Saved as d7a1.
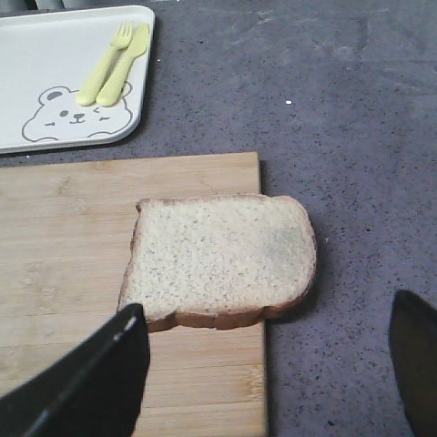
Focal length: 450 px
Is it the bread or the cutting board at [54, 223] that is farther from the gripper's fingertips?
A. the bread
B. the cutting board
B. the cutting board
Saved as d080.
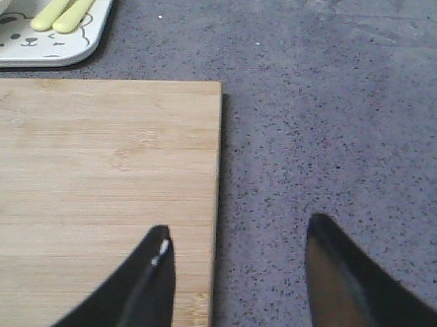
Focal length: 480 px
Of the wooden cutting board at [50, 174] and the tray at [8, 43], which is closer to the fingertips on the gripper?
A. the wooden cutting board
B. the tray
A. the wooden cutting board
